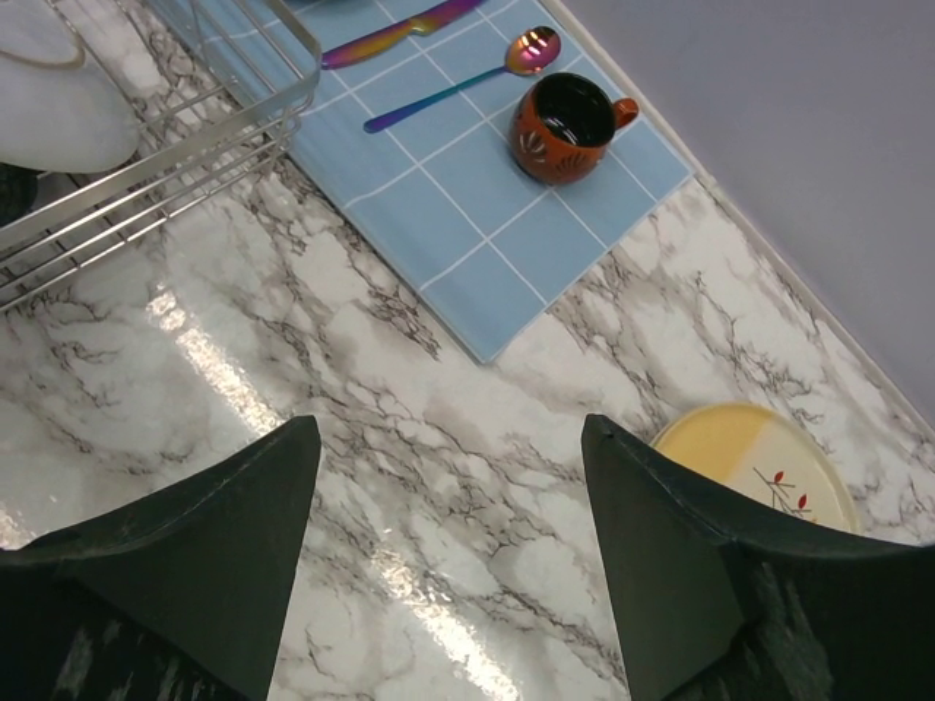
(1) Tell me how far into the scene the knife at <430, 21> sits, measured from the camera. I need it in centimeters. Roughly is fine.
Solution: approximately 51 centimeters
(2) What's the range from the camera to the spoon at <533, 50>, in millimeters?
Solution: approximately 510 millimeters
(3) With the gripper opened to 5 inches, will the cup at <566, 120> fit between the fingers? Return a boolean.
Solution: true
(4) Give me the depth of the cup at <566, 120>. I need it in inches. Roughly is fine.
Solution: approximately 19 inches
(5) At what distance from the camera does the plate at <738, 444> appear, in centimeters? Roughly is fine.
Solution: approximately 46 centimeters
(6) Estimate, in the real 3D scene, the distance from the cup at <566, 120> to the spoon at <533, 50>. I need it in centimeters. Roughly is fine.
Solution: approximately 8 centimeters
